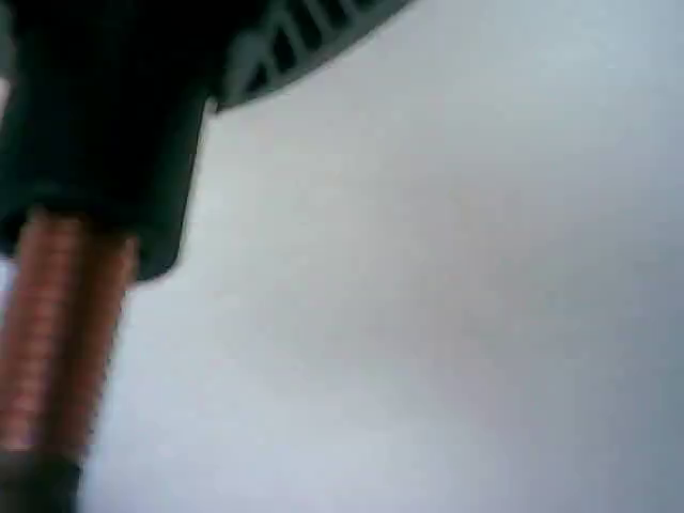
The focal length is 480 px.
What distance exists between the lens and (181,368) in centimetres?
21.8

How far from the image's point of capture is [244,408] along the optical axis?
0.210 metres

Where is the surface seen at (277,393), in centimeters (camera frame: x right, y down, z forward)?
(-3.5, 6.2, 21.8)

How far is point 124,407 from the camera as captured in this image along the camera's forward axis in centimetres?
19.9

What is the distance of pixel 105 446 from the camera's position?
0.187m

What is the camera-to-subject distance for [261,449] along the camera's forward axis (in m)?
0.200

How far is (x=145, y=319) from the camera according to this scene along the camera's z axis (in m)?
0.230

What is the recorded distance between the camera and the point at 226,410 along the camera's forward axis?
20.8cm

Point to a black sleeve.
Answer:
(97,128)

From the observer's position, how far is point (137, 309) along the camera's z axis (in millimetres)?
232
